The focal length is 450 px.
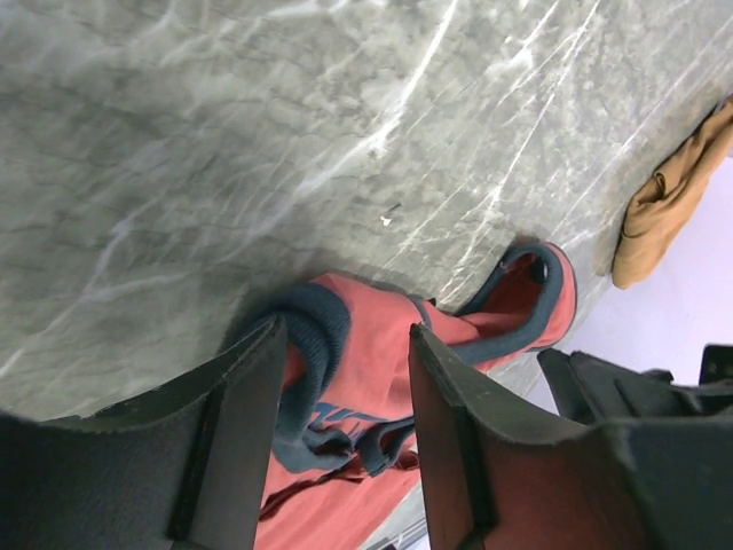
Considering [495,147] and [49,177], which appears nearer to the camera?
[49,177]

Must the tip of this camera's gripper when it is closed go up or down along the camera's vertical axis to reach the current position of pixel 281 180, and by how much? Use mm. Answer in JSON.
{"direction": "up", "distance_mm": 50}

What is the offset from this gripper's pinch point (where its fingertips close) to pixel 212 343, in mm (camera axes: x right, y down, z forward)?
(-53, 7, 23)

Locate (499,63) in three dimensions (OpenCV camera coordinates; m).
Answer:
(0.059, -0.093, 0.193)

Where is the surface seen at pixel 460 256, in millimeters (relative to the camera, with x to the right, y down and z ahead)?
(59, -13, 274)

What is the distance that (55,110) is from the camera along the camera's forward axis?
98mm

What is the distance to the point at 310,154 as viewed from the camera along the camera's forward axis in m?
0.152

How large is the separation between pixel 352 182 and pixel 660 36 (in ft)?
0.842

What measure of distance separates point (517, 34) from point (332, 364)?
159 mm

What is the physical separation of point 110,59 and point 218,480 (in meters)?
0.093

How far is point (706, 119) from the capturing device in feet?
1.613

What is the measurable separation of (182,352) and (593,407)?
28.8 cm

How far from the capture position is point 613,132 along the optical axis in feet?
1.075

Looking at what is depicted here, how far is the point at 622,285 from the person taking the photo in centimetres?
61.3

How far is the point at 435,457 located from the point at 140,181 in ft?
0.332

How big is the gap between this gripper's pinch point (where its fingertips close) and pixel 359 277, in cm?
6.6

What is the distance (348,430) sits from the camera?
0.288m

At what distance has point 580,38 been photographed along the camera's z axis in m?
0.225

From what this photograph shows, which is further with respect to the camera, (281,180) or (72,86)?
(281,180)

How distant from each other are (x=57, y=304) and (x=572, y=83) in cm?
26.0

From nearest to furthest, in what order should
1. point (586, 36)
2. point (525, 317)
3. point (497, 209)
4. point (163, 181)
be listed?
point (163, 181), point (586, 36), point (497, 209), point (525, 317)

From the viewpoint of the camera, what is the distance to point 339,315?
0.176 metres

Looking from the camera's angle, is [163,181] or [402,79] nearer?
[163,181]

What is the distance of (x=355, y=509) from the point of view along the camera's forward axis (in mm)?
350

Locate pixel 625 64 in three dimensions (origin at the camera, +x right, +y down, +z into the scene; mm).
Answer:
(164, -134, 278)

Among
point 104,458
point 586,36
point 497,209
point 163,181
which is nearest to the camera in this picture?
point 104,458

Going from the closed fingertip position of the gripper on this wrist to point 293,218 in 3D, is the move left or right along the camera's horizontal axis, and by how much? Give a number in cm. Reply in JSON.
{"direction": "left", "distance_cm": 2.0}
